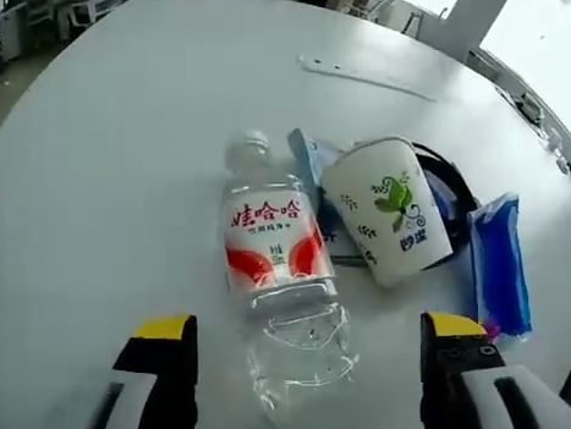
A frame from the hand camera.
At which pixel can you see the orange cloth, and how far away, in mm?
I can't answer that: there isn't an orange cloth in the photo.
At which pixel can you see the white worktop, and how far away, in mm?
x=131, y=133, 202 mm
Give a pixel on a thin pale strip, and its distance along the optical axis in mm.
x=366, y=77, 376 mm
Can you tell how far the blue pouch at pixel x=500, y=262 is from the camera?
158 mm
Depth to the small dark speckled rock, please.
I can't see the small dark speckled rock here.
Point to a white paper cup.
x=390, y=221
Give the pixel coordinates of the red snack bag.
I can't spot any red snack bag.
